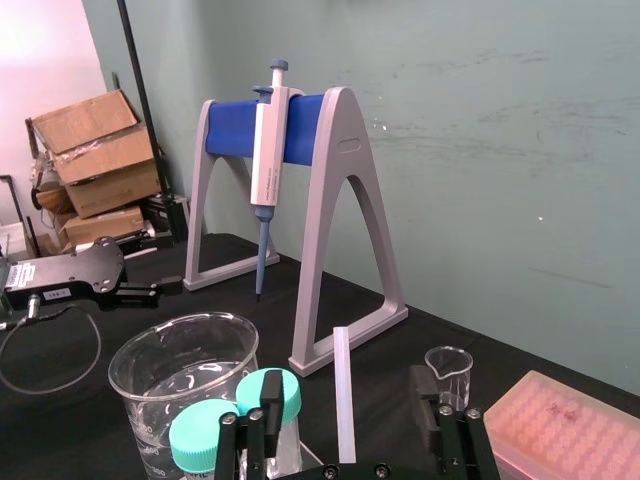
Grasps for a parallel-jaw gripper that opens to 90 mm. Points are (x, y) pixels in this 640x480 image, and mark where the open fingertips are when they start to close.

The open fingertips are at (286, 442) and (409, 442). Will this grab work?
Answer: Yes

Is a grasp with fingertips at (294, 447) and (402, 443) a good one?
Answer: Yes

